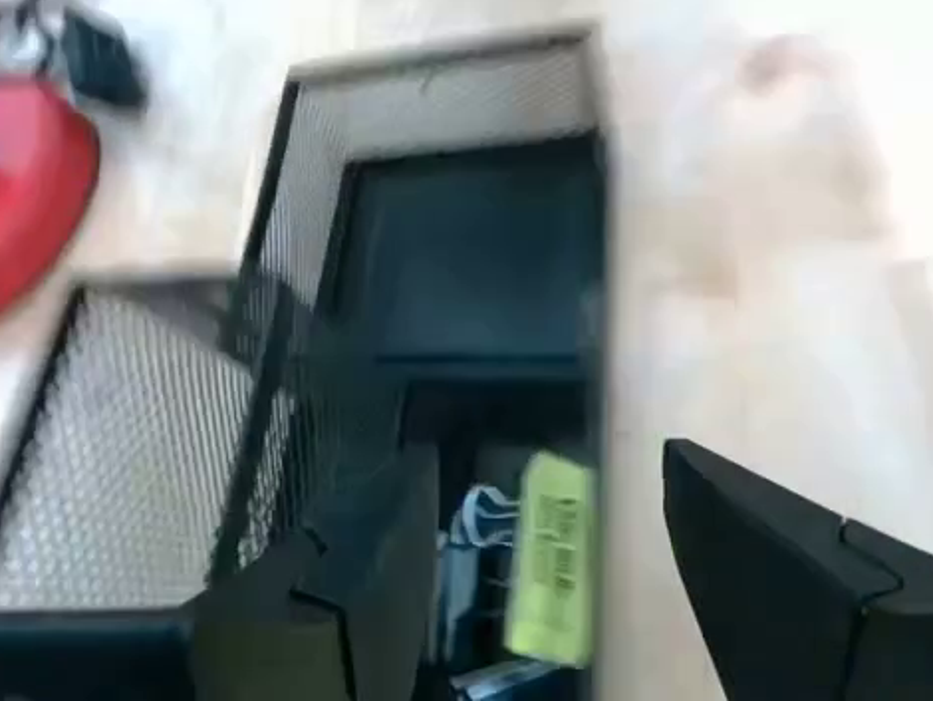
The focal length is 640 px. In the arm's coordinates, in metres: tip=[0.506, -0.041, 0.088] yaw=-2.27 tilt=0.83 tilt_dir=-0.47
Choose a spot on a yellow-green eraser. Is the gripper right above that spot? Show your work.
Yellow-green eraser: pixel (548, 600)
Going straight down, the gripper lands at: (592, 539)
Offset right in the image ≈ -0.009 m
Offset up in the image ≈ -0.017 m
Image right, in the arm's axes = (cos(yaw), sin(yaw)) = (cos(-2.27), sin(-2.27)) = (-0.644, -0.765)
Image up, in the arm's axes = (-sin(yaw), cos(yaw)) = (0.765, -0.644)
Move = offset right × image right + offset up × image up = -0.009 × (-0.644, -0.765) + (-0.017) × (0.765, -0.644) = (-0.007, 0.018) m
Target = tip + move = (0.506, -0.041) + (-0.007, 0.018) = (0.499, -0.023) m
Distance to move = √((-0.007)² + 0.018²) = 0.019 m
Lined up (within 0.02 m)? 0.019 < 0.02, so yes
